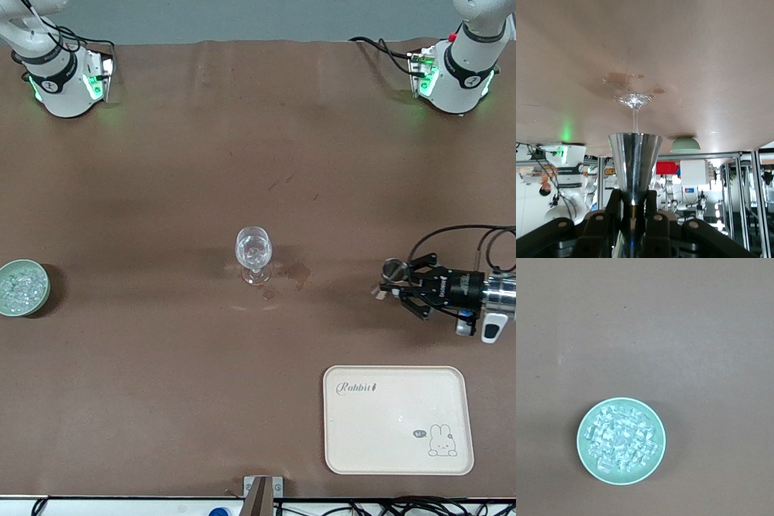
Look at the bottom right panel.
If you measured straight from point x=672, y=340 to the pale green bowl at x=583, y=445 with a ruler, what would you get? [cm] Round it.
22 cm.
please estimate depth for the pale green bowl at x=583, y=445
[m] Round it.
0.56 m.
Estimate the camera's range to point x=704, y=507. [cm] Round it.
62 cm.
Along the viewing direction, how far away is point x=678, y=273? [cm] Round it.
61 cm.
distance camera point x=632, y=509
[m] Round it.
0.61 m.
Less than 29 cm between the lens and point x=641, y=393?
Nope.
